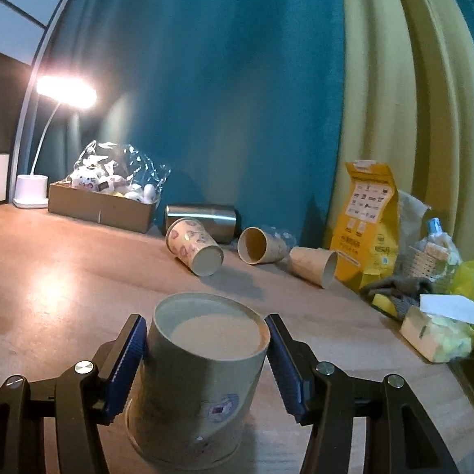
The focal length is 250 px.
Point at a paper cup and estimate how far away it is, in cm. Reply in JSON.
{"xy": [190, 242], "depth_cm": 35.8}
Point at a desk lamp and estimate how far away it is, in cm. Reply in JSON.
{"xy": [72, 91], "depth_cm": 43.1}
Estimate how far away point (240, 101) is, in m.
0.528
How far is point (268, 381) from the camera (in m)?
0.184
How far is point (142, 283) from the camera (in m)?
0.304
